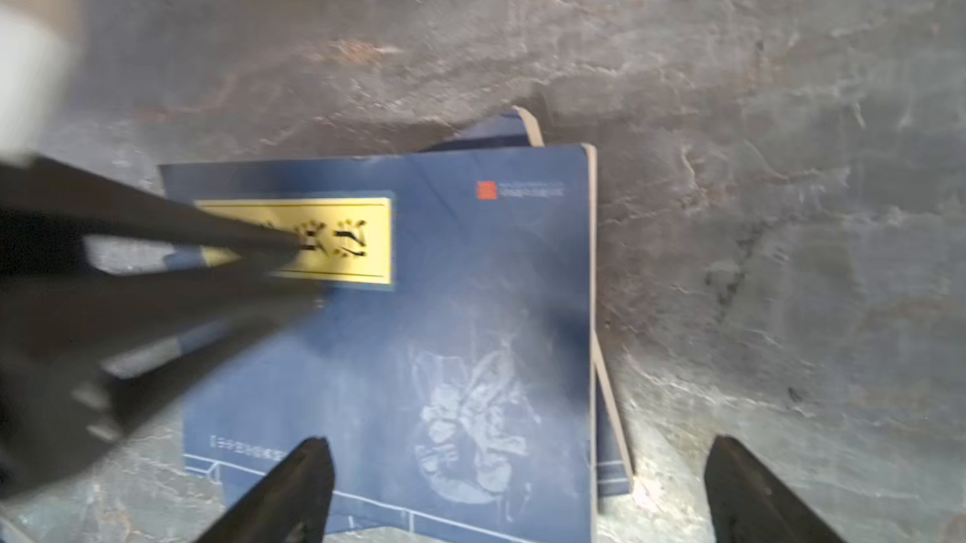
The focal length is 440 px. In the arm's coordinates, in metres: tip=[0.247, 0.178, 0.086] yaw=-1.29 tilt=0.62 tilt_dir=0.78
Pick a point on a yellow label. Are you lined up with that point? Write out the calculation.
Yellow label: pixel (342, 229)
Spot straight below the gripper: (560, 392)
Error right in the image: about -0.083 m
Error up in the image: about 0.049 m
Image right, in the arm's axes = (cos(yaw), sin(yaw)) = (cos(-1.29), sin(-1.29)) = (0.277, -0.961)
Image up, in the arm's axes = (-sin(yaw), cos(yaw)) = (0.961, 0.277)
Move = error right * image right + error up * image up = -0.083 * (0.277, -0.961) + 0.049 * (0.961, 0.277) = (0.024, 0.093) m
Target = tip + move = (0.247, 0.178) + (0.024, 0.093) = (0.271, 0.271) m
Distance to move = sqrt(0.024^2 + 0.093^2) = 0.096 m
Lined up (within 0.02 m)? 0.096 >= 0.02, so no
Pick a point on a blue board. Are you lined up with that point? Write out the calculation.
Blue board: pixel (438, 374)
Spot straight below the gripper: (560, 392)
Error right in the image: about -0.043 m
Error up in the image: about 0.001 m
Image right, in the arm's axes = (cos(yaw), sin(yaw)) = (cos(-1.29), sin(-1.29)) = (0.277, -0.961)
Image up, in the arm's axes = (-sin(yaw), cos(yaw)) = (0.961, 0.277)
Move = error right * image right + error up * image up = -0.043 * (0.277, -0.961) + 0.001 * (0.961, 0.277) = (-0.011, 0.042) m
Target = tip + move = (0.247, 0.178) + (-0.011, 0.042) = (0.236, 0.220) m
Distance to move = sqrt((-0.011)^2 + 0.042^2) = 0.043 m
Lined up (within 0.02 m)? 0.043 >= 0.02, so no
